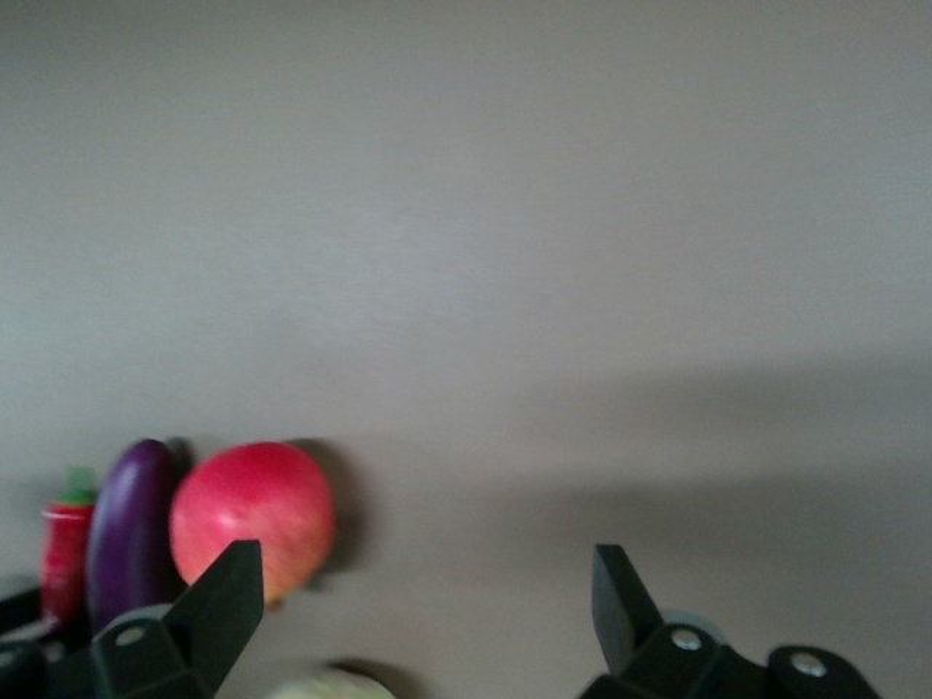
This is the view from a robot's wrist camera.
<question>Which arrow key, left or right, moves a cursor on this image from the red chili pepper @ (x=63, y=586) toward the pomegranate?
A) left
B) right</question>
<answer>B</answer>
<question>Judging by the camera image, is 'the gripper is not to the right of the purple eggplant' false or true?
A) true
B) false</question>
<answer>B</answer>
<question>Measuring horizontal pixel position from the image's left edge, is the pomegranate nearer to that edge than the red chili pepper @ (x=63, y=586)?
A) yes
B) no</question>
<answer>B</answer>
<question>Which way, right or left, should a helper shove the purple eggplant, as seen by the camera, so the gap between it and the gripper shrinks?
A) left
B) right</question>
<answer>B</answer>
